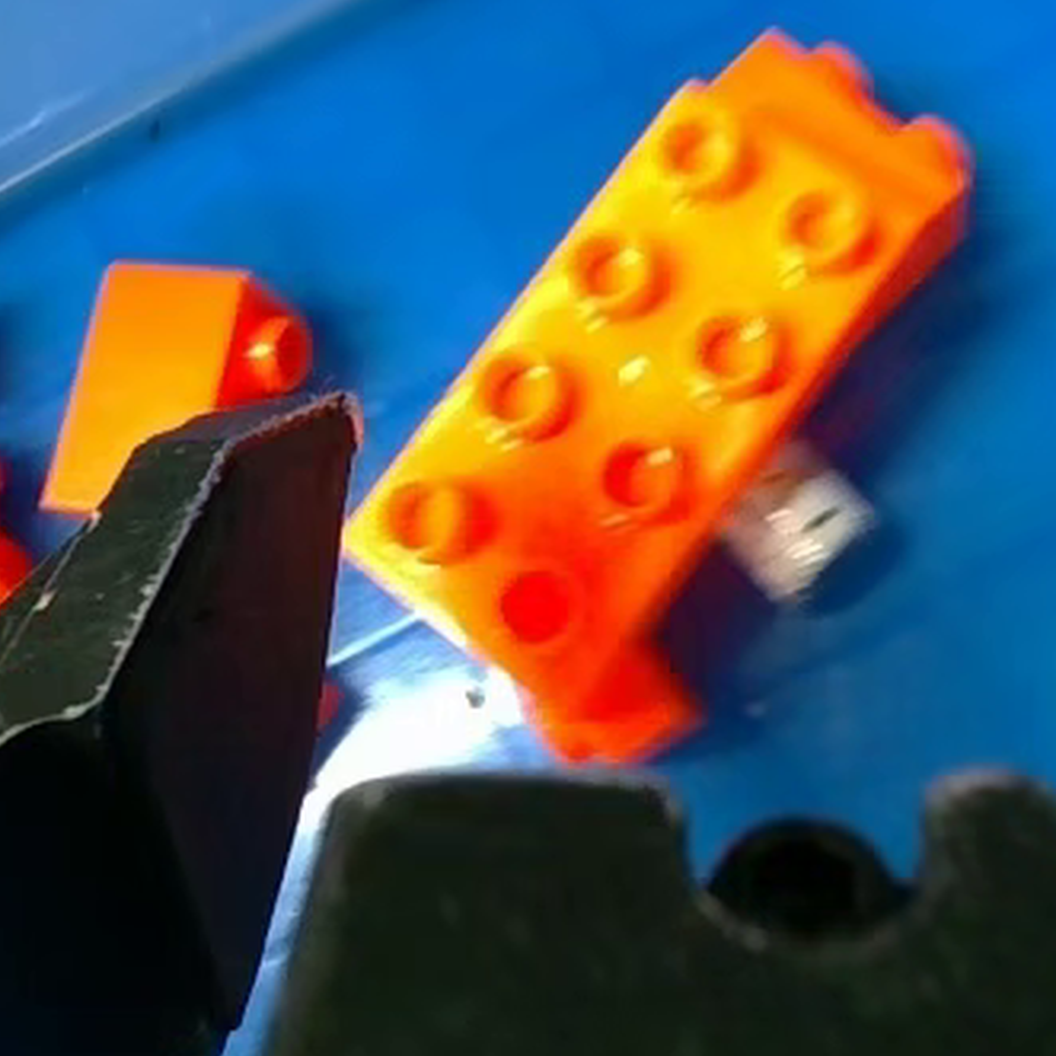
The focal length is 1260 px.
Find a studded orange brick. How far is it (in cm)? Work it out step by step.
Location: (652, 368)
Edge pixels: (489, 661), (903, 118)
Size in pixels = sqrt((903 - 489)**2 + (661 - 118)**2) = 683 px
Real size ~ 7.1 cm
Distance = focal length * real size / size in pixels = 1260 * 7.1 / 683 = 13.1 cm
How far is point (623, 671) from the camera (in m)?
0.12
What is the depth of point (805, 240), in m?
0.12
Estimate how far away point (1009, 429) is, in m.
0.14
